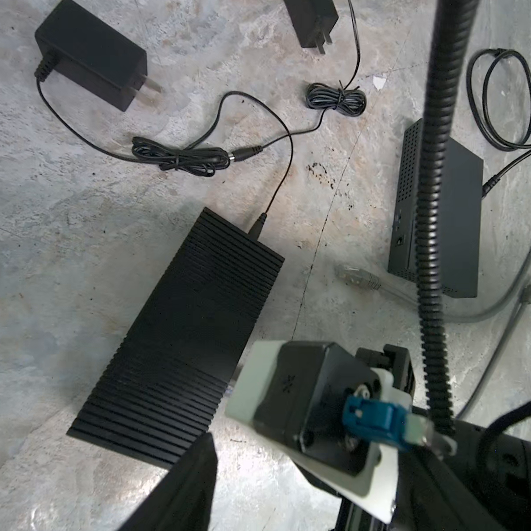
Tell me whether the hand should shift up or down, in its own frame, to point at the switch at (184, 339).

You'd move down.

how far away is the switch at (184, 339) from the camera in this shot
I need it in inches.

Maybe 7.3 in.

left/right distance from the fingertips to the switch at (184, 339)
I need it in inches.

Maybe 2.9 in left.

